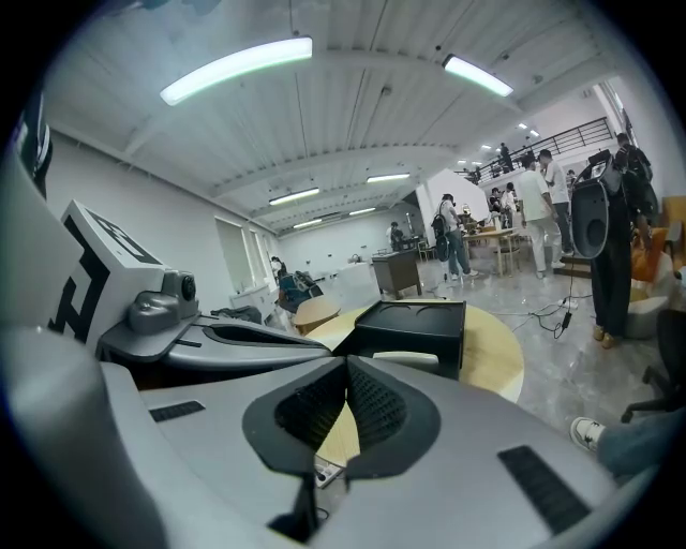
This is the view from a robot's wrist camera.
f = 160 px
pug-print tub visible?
Nope.
